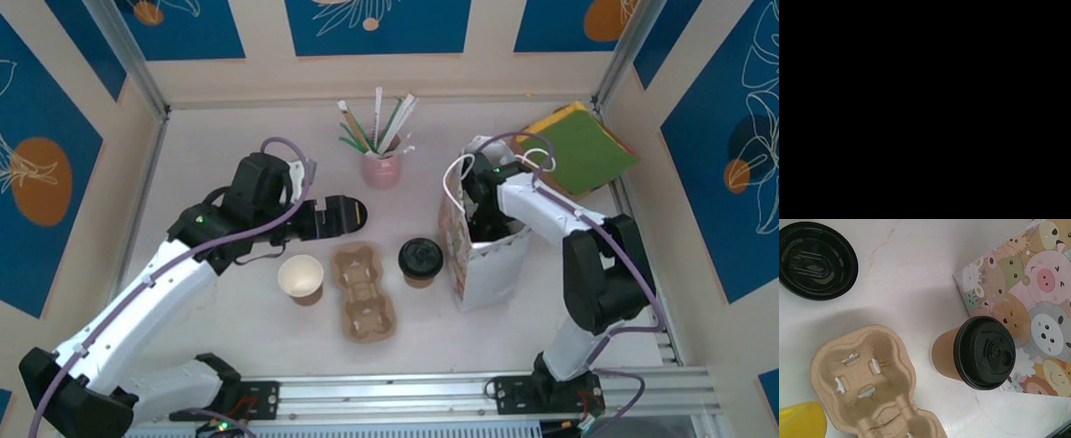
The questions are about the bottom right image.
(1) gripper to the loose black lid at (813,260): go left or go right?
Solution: Left
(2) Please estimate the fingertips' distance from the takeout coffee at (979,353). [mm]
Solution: 187 mm
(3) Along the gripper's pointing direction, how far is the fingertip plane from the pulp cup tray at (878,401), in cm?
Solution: 14.7 cm
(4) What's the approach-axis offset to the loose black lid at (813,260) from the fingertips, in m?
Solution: 0.219 m
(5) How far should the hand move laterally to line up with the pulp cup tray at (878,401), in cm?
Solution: 7.9 cm left
